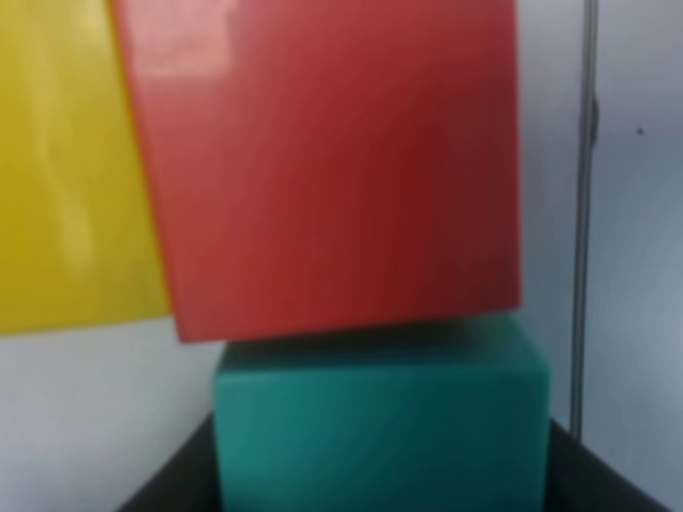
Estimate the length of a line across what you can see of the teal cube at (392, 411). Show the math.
Physical size ≈ 4.5 cm
Edge pixels: (213, 411), (549, 411)
Apparent size = 549 - 213 = 336 px
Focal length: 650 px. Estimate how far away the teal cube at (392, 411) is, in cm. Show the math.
Depth = focal length × physical size / apparent size = 650 × 4.5 / 336 = 8.7 cm
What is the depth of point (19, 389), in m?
0.112
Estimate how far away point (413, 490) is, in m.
0.090
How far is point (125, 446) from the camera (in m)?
0.096
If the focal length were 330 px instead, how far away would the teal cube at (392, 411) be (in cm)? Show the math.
Depth = focal length × physical size / apparent size = 330 × 4.5 / 336 = 4.4 cm
